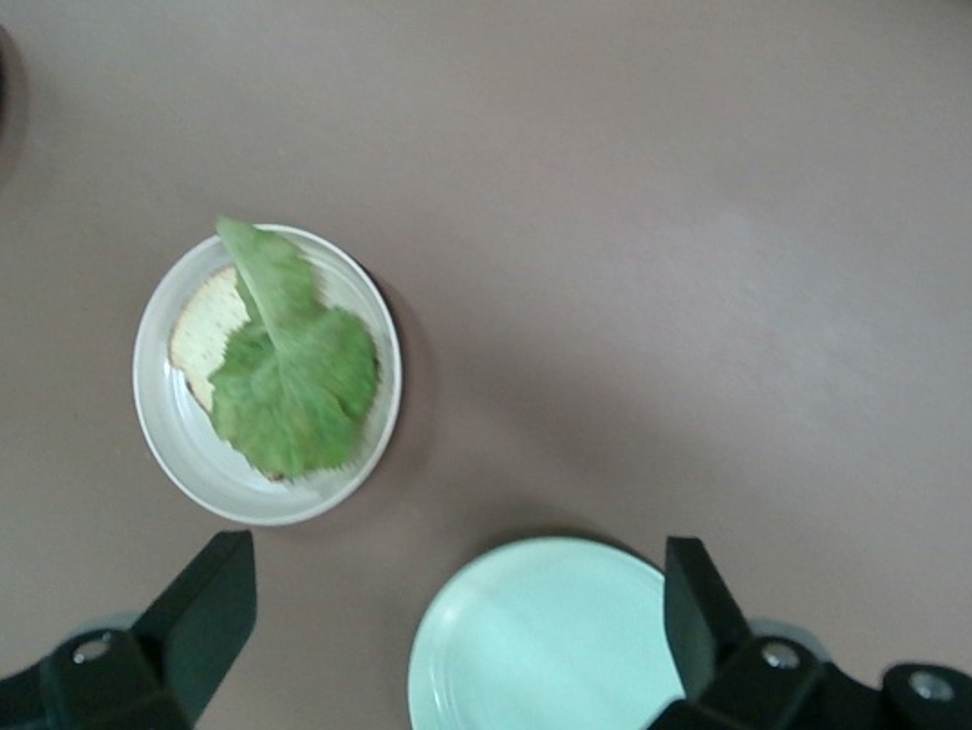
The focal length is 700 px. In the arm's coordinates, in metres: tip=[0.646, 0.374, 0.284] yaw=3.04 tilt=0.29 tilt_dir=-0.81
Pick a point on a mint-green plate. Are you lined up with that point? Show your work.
Mint-green plate: pixel (541, 638)
Spot straight below the gripper: (591, 423)
Offset right in the image ≈ -0.034 m
Offset up in the image ≈ -0.133 m
Image right, in the arm's axes = (cos(yaw), sin(yaw)) = (cos(3.04), sin(3.04)) = (-0.995, 0.101)
Image up, in the arm's axes = (-sin(yaw), cos(yaw)) = (-0.101, -0.995)
Move = offset right · image right + offset up · image up = -0.034 · (-0.995, 0.101) + (-0.133) · (-0.101, -0.995) = (0.047, 0.129) m
Target = tip + move = (0.646, 0.374) + (0.047, 0.129) = (0.693, 0.503) m
Length of the move = √(0.047² + 0.129²) = 0.137 m
Lined up (within 0.02 m)? 0.137 ≥ 0.02, so no
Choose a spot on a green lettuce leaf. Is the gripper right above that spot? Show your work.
Green lettuce leaf: pixel (297, 378)
Spot straight below the gripper: (591, 423)
Offset right in the image ≈ -0.184 m
Offset up in the image ≈ 0.030 m
Image right, in the arm's axes = (cos(yaw), sin(yaw)) = (cos(3.04), sin(3.04)) = (-0.995, 0.101)
Image up, in the arm's axes = (-sin(yaw), cos(yaw)) = (-0.101, -0.995)
Move = offset right · image right + offset up · image up = -0.184 · (-0.995, 0.101) + 0.030 · (-0.101, -0.995) = (0.180, -0.048) m
Target = tip + move = (0.646, 0.374) + (0.180, -0.048) = (0.826, 0.326) m
Length of the move = √(0.180² + (-0.048)²) = 0.186 m
Lined up (within 0.02 m)? 0.186 ≥ 0.02, so no
